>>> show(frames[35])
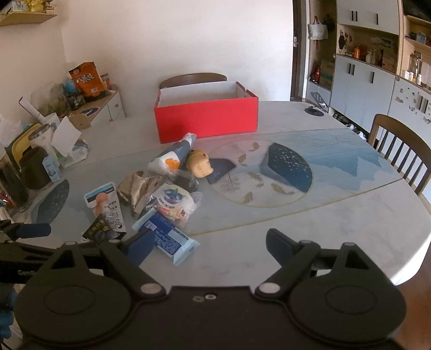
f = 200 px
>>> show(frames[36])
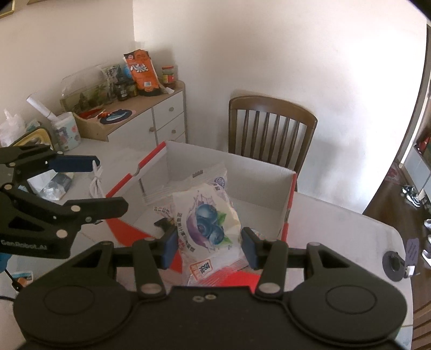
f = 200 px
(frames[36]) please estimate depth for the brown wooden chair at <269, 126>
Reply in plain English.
The z-distance from the camera to the brown wooden chair at <269, 126> is 93.4cm.

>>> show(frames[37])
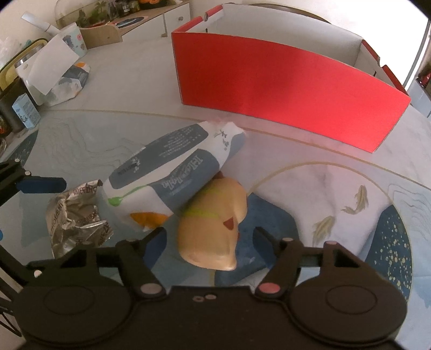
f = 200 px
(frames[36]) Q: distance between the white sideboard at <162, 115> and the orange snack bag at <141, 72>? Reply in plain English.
The estimated distance from the orange snack bag at <141, 72> to the white sideboard at <162, 115> is 24.1cm.

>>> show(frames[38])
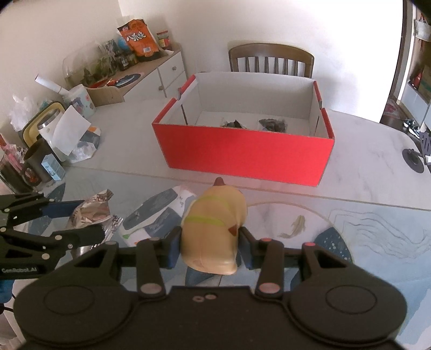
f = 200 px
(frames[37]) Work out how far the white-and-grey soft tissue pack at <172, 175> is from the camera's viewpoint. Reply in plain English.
Along the camera's viewing axis, the white-and-grey soft tissue pack at <172, 175> is 12.3cm out.

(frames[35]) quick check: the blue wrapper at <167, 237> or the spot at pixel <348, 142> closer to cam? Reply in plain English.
Of the spot at pixel <348, 142> and the blue wrapper at <167, 237>, the one nearer the lens is the blue wrapper at <167, 237>.

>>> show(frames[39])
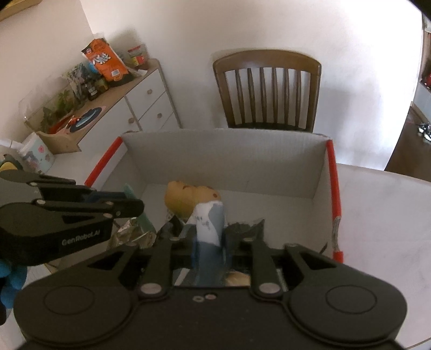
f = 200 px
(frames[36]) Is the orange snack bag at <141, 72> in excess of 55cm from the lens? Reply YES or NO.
YES.

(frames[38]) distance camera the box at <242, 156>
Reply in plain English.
Looking through the camera, the box at <242, 156> is about 28.6cm away.

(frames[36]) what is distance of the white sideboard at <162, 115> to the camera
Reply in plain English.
Relative to the camera, the white sideboard at <162, 115> sits at a depth of 87.9cm.

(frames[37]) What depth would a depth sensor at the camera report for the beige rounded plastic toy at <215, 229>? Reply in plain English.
The distance from the camera to the beige rounded plastic toy at <215, 229> is 12.2cm.

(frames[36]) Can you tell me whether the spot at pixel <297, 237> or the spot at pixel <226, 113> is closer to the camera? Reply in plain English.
Looking at the spot at pixel <297, 237> and the spot at pixel <226, 113>, the camera sits closer to the spot at pixel <297, 237>.

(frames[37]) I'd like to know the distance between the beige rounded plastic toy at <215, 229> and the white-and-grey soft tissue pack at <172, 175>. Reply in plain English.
In the real scene, the beige rounded plastic toy at <215, 229> and the white-and-grey soft tissue pack at <172, 175> are separated by 4.3cm, point to point.

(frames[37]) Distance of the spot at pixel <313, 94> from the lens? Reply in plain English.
From where the picture was taken, the spot at pixel <313, 94> is about 16.9cm away.

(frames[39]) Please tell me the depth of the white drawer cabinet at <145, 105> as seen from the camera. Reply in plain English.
The camera depth at the white drawer cabinet at <145, 105> is 75.5cm.

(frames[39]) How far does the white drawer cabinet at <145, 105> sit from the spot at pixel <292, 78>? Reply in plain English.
Straight-line distance, the spot at pixel <292, 78> to the white drawer cabinet at <145, 105>: 60.9cm.

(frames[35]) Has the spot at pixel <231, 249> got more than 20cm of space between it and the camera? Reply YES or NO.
YES.

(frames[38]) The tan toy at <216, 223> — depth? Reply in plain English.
The tan toy at <216, 223> sits 11.2cm from the camera.

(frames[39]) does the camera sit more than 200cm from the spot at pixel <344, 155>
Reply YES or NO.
NO.

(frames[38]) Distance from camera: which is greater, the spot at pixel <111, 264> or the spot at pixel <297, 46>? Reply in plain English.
Comparing the spot at pixel <111, 264> with the spot at pixel <297, 46>, the object at greater depth is the spot at pixel <297, 46>.

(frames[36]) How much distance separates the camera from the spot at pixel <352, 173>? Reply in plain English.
The photo places the spot at pixel <352, 173> at a depth of 90.1cm.

